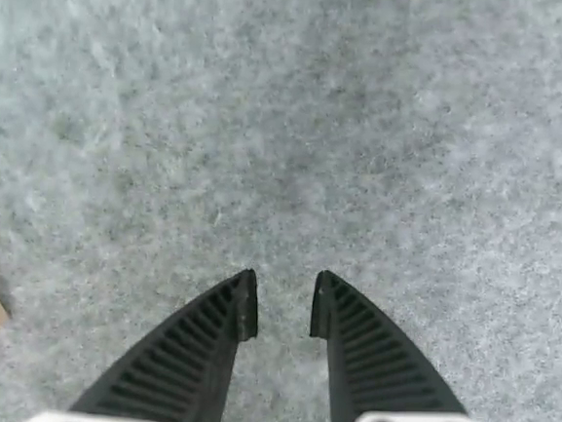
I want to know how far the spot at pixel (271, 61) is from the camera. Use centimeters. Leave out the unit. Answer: 16
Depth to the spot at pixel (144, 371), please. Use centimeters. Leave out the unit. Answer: 9
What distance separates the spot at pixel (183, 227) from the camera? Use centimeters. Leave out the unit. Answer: 17
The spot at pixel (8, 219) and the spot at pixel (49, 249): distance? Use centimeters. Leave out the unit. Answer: 2
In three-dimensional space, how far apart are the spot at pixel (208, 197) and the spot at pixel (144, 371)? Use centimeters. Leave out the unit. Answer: 9
